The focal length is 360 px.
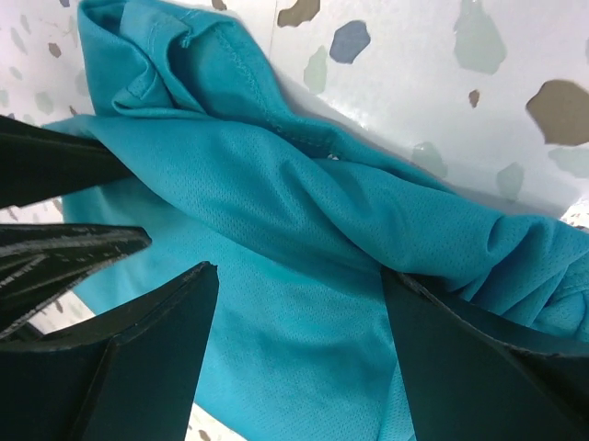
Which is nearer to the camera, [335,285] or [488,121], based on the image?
[488,121]

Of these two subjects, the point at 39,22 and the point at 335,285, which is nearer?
the point at 335,285

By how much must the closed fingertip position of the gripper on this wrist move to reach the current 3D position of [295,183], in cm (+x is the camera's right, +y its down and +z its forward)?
(-0.1, -3.3, -2.2)

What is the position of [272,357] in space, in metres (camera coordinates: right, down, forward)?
(-0.014, 0.064, 0.174)

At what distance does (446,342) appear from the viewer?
0.278 feet

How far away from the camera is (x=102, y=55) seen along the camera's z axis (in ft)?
0.530

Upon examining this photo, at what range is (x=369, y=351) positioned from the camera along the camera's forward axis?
155mm

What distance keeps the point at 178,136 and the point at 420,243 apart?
0.098 m

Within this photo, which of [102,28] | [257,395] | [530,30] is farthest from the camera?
[257,395]

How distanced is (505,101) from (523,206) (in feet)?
0.117

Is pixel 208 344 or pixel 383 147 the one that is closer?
pixel 383 147

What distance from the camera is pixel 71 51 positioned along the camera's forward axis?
196 millimetres

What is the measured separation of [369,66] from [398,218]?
5.5cm

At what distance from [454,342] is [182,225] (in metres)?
0.135

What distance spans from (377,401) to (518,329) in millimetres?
94

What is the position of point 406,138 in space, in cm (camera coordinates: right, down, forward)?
(3.8, -3.2, 13.1)

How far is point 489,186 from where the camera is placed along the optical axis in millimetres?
124

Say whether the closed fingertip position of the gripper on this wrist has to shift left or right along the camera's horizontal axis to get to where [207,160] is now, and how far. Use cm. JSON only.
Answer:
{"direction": "left", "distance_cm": 3.3}

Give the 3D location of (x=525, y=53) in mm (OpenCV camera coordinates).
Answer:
(65, -50, 104)

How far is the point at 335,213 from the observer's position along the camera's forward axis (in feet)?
0.399

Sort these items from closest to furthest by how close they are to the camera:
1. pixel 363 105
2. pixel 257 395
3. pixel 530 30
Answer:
pixel 530 30, pixel 363 105, pixel 257 395

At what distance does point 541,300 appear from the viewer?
0.374 ft

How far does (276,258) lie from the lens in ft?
0.461

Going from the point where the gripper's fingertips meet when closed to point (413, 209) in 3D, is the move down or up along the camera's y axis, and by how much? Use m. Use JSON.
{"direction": "up", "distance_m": 0.023}

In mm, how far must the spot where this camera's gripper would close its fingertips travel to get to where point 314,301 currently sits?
19

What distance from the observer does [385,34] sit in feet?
0.391

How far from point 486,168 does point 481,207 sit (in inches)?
0.68
